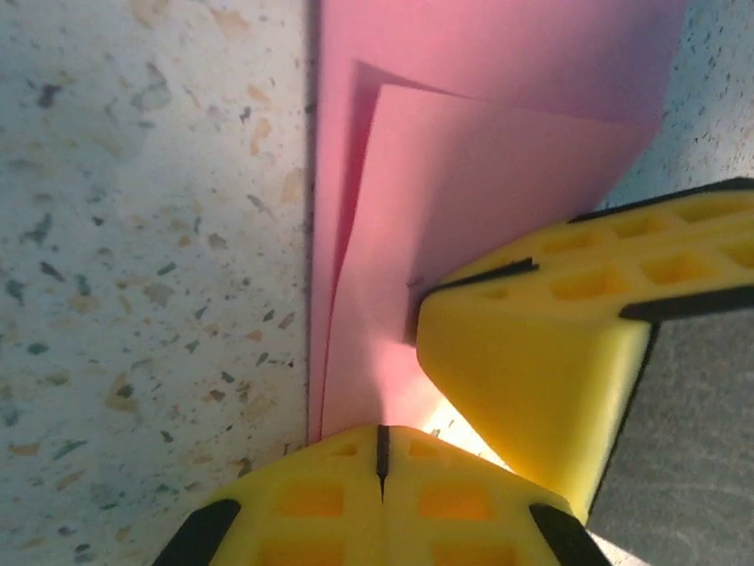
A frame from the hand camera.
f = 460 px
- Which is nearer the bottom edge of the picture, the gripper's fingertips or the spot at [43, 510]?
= the spot at [43, 510]
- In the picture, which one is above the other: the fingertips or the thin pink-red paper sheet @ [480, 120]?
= the thin pink-red paper sheet @ [480, 120]
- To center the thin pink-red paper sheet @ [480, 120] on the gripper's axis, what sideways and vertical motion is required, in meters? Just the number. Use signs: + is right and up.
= [0.017, 0.061]
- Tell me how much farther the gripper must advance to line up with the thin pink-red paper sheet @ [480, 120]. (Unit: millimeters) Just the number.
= 20
